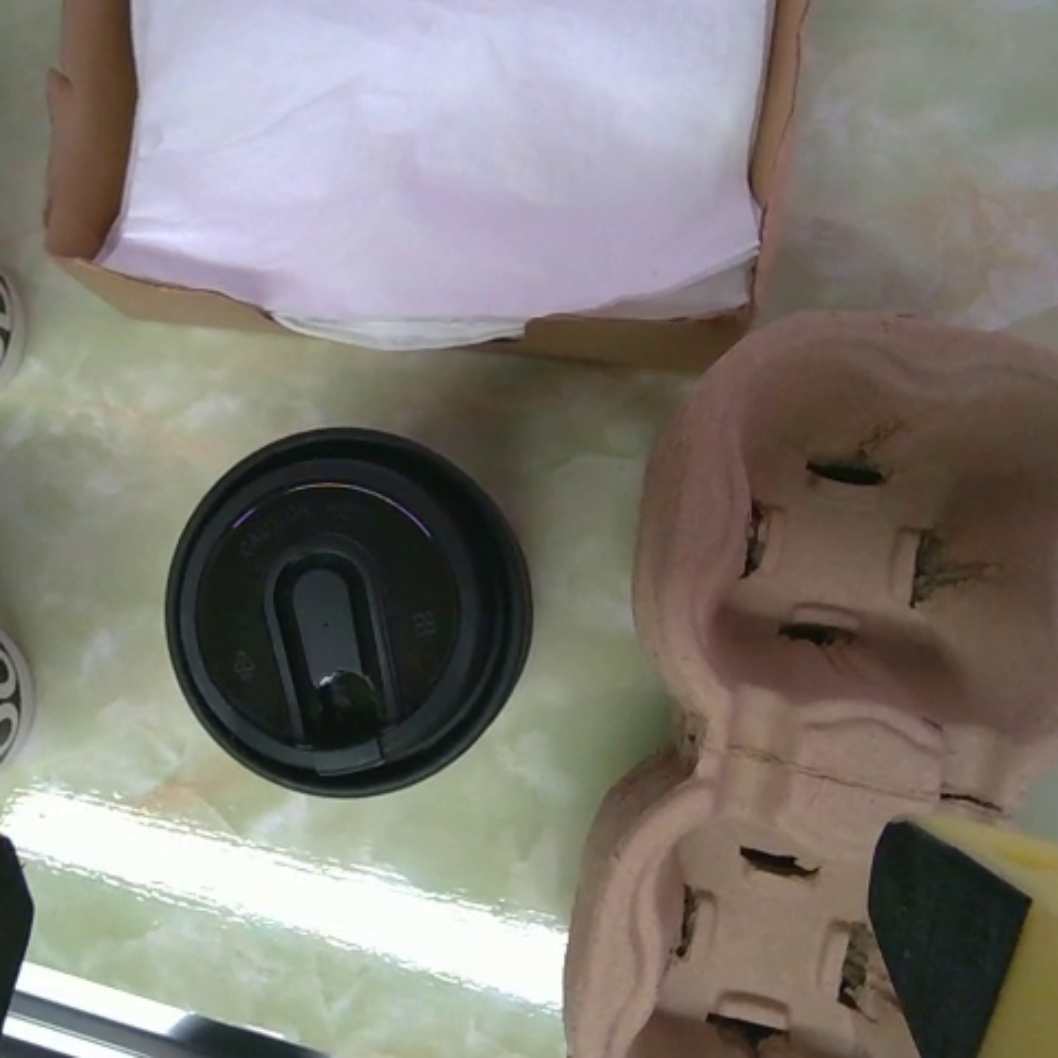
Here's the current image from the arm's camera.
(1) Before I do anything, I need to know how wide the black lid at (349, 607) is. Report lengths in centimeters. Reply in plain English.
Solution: Side to side, the width of the black lid at (349, 607) is about 8.7 centimeters.
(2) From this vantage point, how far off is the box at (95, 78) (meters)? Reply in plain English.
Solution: The box at (95, 78) sits 0.265 meters from the camera.
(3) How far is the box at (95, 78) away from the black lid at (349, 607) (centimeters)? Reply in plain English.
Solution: The real-world distance between the box at (95, 78) and the black lid at (349, 607) is approximately 19.4 centimeters.
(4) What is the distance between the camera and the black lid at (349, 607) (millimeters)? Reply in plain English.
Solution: From the viewpoint of this photo, the black lid at (349, 607) is 193 millimeters away.
